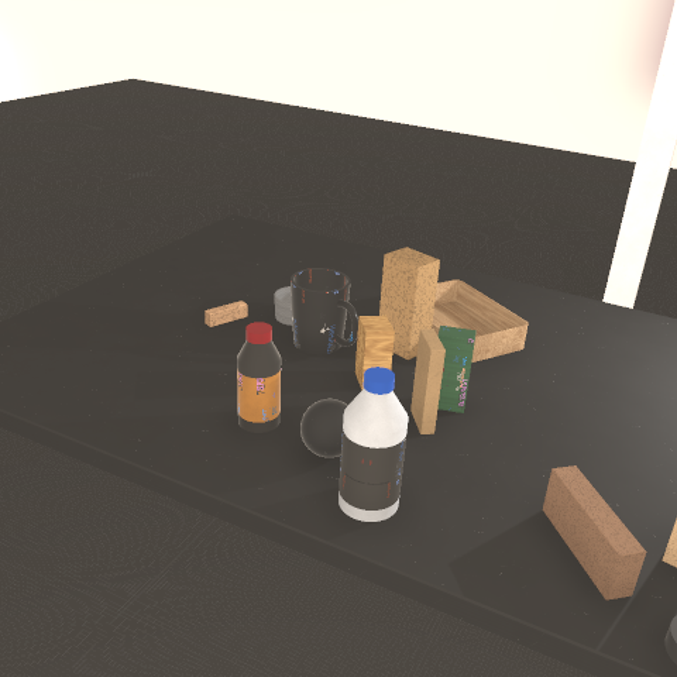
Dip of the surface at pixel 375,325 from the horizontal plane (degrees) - 1 deg
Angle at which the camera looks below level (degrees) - 28 deg
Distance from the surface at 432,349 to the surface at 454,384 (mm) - 101mm
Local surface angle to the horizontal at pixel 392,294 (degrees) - 90 deg
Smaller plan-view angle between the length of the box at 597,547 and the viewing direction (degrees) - 15 deg
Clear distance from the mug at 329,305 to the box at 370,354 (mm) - 18mm
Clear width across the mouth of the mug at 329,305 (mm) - 76mm
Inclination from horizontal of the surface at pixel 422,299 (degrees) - 90 deg
